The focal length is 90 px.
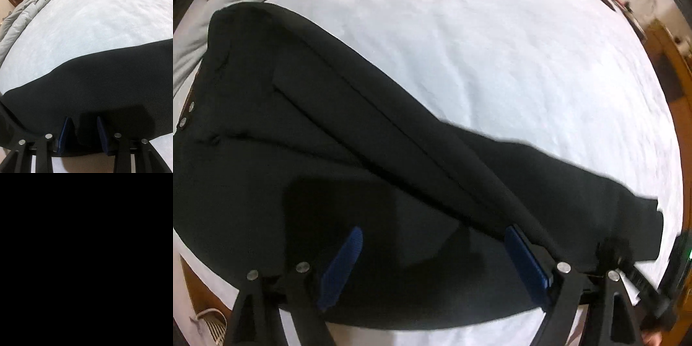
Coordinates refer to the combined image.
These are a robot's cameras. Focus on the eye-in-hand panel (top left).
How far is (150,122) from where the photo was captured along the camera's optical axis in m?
0.089

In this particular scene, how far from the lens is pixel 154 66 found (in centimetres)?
10.4

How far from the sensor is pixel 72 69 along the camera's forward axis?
151 millimetres

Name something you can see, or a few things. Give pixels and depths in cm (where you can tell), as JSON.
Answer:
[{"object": "pants", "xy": [113, 86], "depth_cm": 11.8}, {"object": "duvet", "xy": [12, 28]}]

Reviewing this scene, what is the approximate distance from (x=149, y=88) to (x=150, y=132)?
5.8 cm

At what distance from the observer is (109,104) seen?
0.114 meters

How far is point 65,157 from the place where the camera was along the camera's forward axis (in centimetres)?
11.8

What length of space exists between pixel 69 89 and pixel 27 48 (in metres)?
0.309

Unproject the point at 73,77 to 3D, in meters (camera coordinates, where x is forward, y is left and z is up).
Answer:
(0.145, 0.021, 0.014)

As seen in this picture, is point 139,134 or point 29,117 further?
point 29,117

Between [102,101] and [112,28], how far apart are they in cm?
14.8

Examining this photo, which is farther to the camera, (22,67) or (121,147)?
(22,67)

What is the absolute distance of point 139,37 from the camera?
12.6 centimetres

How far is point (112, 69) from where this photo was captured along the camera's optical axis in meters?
0.126

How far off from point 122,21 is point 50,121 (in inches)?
9.66

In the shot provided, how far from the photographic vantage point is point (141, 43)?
0.122 metres

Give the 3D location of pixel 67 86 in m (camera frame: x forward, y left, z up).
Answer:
(0.145, 0.030, 0.000)

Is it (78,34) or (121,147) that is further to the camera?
(78,34)
